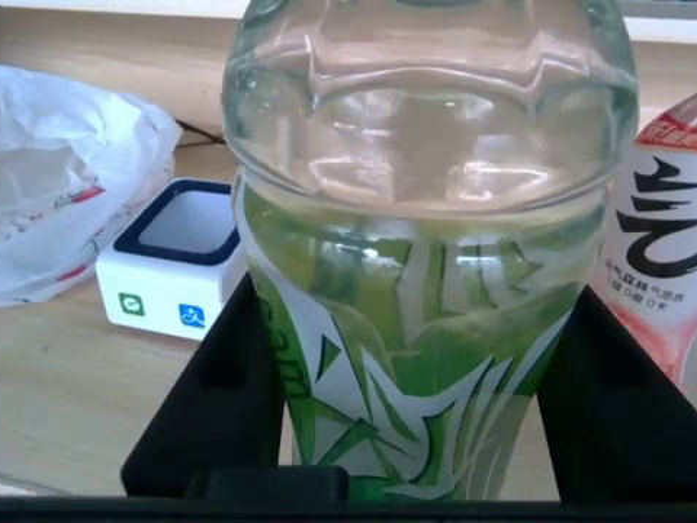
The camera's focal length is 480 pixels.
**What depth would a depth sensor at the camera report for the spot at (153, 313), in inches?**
13.1 inches.

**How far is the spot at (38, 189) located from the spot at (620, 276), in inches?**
22.6 inches.

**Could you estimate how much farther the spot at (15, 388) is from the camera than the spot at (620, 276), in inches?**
3.7 inches.

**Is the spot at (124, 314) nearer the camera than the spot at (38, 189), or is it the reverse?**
The spot at (124, 314).

